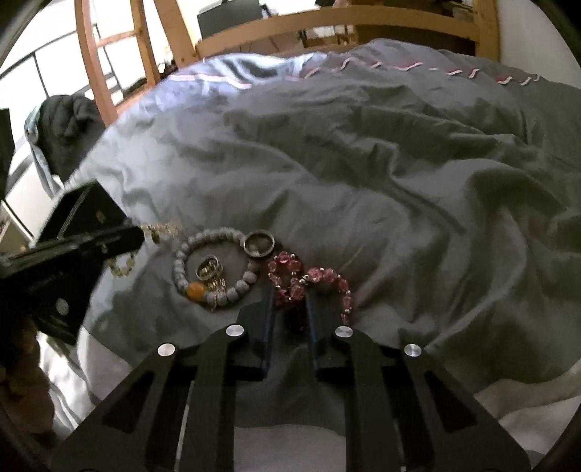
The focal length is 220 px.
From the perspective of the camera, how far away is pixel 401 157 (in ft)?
0.507

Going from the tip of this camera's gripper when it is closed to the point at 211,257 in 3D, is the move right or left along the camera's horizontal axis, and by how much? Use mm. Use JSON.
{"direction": "left", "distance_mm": 58}

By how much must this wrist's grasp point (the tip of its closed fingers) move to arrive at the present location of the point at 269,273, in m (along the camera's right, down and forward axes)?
(-0.014, -0.013, 0.003)

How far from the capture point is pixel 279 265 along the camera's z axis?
0.130m

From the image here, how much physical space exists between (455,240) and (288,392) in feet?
0.384

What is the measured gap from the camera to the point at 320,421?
0.076 m

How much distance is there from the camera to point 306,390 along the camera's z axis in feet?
0.284

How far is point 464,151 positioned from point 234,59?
530mm

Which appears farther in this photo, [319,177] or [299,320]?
[319,177]

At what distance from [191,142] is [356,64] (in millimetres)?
296

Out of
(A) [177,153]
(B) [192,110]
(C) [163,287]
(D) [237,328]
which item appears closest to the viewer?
(D) [237,328]

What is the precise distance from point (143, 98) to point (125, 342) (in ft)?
1.620

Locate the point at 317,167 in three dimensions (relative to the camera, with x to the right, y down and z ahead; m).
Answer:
(0.022, -0.055, 0.178)

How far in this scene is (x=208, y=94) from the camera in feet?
1.195

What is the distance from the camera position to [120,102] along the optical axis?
4.096 feet

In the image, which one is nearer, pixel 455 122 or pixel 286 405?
pixel 286 405

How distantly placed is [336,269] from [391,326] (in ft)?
0.148

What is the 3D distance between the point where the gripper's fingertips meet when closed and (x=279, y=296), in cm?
1.9

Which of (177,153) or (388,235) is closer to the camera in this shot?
(388,235)

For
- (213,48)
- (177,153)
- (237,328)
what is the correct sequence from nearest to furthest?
1. (237,328)
2. (177,153)
3. (213,48)

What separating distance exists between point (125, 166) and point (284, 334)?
33.1 centimetres

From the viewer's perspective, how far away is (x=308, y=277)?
0.117 m

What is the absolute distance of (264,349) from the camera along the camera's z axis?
72mm

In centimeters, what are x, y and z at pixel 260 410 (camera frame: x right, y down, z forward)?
(-1.4, 8.4, 8.3)

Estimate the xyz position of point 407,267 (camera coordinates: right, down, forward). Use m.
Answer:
(0.062, 0.018, 0.107)

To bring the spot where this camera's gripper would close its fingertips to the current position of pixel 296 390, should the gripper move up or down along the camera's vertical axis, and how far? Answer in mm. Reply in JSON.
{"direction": "down", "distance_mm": 36}

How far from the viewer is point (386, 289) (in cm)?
10.7
